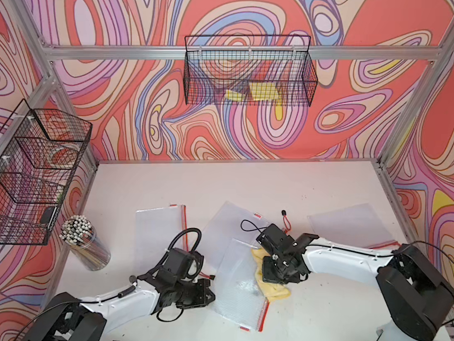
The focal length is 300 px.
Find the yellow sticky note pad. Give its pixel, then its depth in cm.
(260, 90), 91.5 cm
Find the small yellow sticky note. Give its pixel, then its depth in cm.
(235, 95), 83.9 cm
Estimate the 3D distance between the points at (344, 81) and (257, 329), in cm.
82.7
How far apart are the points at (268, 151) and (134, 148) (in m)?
0.544
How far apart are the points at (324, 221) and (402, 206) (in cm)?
34.0
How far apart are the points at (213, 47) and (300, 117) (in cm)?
40.9
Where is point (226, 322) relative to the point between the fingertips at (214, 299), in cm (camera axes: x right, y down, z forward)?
3.4, 5.1, -2.9
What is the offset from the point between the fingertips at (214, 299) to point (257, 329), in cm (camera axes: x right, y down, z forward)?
11.8, 6.5, -4.4
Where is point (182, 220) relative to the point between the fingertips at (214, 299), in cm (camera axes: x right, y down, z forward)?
-11.6, -20.7, 18.0
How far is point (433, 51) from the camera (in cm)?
91.0
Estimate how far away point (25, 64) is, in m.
0.856
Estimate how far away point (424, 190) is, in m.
1.016
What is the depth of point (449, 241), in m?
0.903
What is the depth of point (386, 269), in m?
0.487
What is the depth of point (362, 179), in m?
1.193
